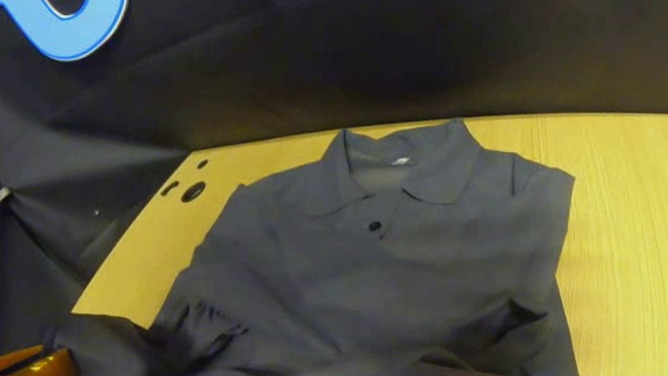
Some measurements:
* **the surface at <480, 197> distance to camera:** 372 millimetres.
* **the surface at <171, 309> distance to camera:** 394 millimetres.
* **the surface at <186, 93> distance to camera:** 561 millimetres.
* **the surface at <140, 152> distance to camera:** 779 millimetres.
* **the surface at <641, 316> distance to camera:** 204 millimetres.
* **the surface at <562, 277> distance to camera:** 268 millimetres.
